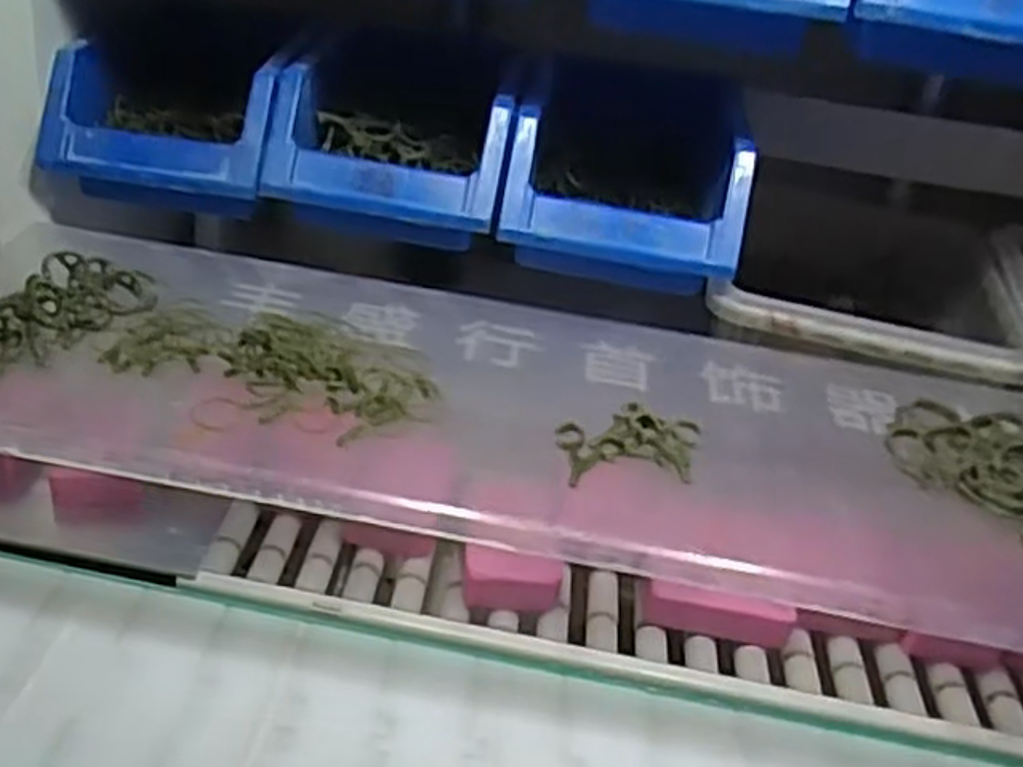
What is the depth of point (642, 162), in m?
0.524
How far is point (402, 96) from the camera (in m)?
0.540
